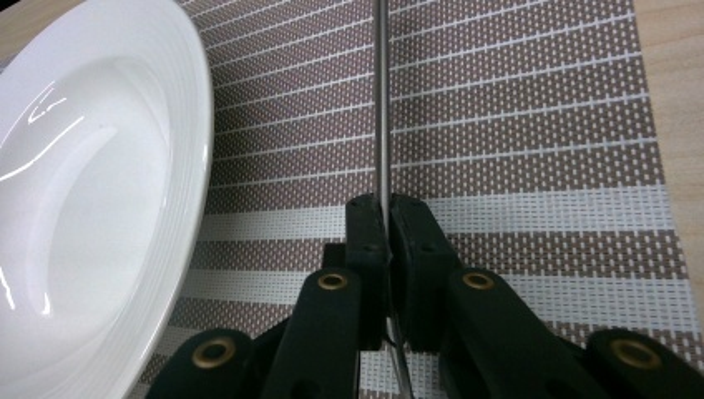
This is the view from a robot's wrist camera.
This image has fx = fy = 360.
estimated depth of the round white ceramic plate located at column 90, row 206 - 17.9 cm
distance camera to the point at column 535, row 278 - 9.4 cm
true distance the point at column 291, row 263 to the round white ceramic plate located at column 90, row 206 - 12.2 cm
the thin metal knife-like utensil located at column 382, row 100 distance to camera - 9.8 cm
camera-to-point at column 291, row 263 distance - 12.7 cm
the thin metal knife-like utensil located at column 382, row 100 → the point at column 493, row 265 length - 5.4 cm
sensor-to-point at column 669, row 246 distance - 8.4 cm
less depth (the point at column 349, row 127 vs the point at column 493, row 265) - The point at column 493, row 265
